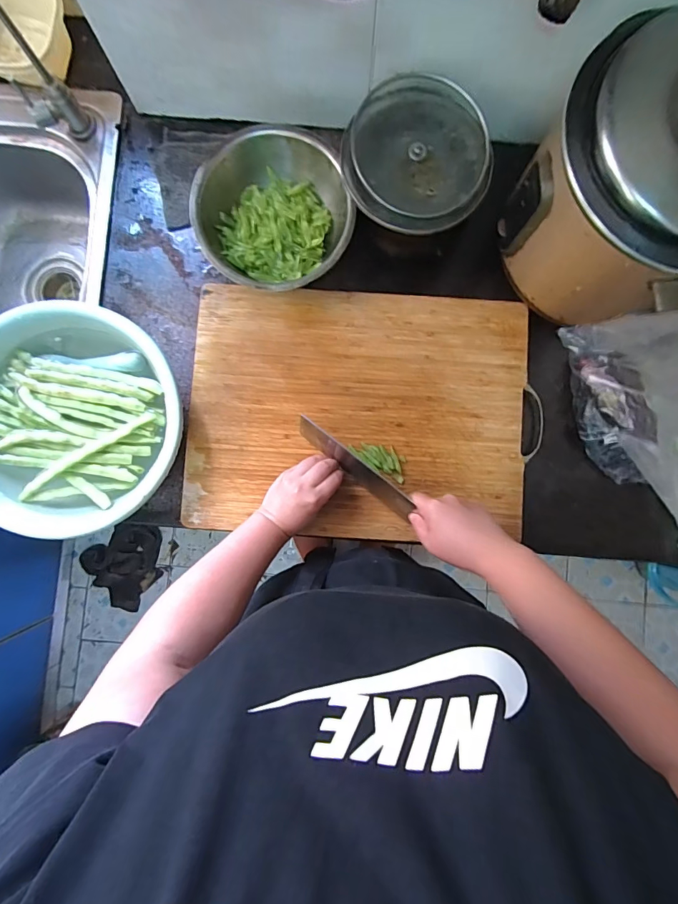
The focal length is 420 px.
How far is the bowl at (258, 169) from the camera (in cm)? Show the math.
Opposite edges: (188, 209), (356, 209)
Physical size ≈ 22.0 cm
Size in pixels = 356 - 188 = 168 px
Depth = focal length * physical size / size in pixels = 420 * 22.0 / 168 = 55.0 cm
